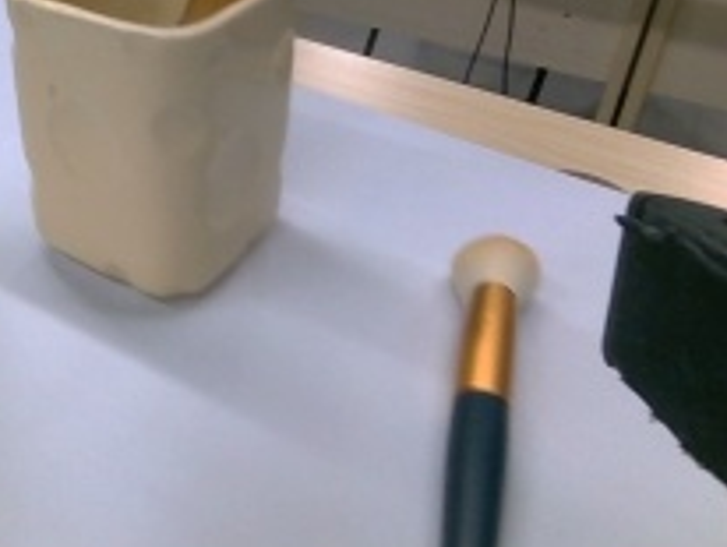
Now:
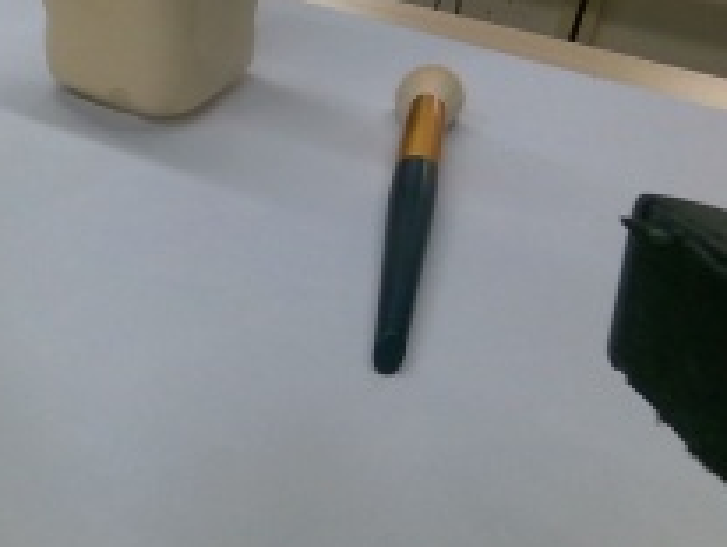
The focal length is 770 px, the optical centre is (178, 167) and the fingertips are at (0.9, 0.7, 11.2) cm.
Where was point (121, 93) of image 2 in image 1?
[119, 270]
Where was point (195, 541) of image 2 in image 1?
out of view
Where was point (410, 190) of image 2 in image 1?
[477, 439]
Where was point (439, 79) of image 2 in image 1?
[507, 256]
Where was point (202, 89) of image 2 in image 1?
[216, 264]
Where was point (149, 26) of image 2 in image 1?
[149, 207]
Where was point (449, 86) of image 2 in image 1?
[520, 264]
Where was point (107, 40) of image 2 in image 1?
[100, 213]
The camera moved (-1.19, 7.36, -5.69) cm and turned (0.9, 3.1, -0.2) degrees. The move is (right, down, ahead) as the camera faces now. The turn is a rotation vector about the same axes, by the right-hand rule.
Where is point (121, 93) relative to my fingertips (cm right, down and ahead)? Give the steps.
In image 1: (119, 270)
Lens distortion: small
Without the rotation = (119, 270) rotated by (-0.9, -3.1, 0.2) degrees = (76, 283)
Disparity in y = 283 - 93 = 190 px
Pixels from centre = 283 - 167 = 116 px
Depth = (focal length * move down - pixels from centre * move ahead) / disparity = (770 * 7.36 - 116 * (-5.69)) / 190 = (5667.2 - (-660.04)) / 190 = 6327.24 / 190 = 33.3 cm
Right of the camera = (x - centre x) * depth / focal length = (121 - 178) * 33.3 / 770 = -2.5 cm
Down from the camera = (y - centre y) * depth / focal length = (93 - 167) * 33.3 / 770 = -3.2 cm
From the fingertips = (right, down, depth) - fingertips = (-2.5, -3.2, 33.3) - (0.9, 0.7, 11.2) = (-3.4, -3.9, 22.1) cm
If I closed now, would that point be between the fingertips? no
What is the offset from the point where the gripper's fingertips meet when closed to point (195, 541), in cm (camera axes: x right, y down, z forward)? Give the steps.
In image 1: out of view, so can't triangulate
Depth by eye ≈ 17.4 cm
Right of the camera = (x - centre x) * depth / focal length = (195 - 178) * 17.4 / 770 = 0.4 cm
Down from the camera = (y - centre y) * depth / focal length = (541 - 167) * 17.4 / 770 = 8.5 cm
From the fingertips = (right, down, depth) - fingertips = (0.4, 8.5, 17.4) - (0.9, 0.7, 11.2) = (-0.5, 7.8, 6.2) cm
If I closed now, would that point be between the fingertips? no
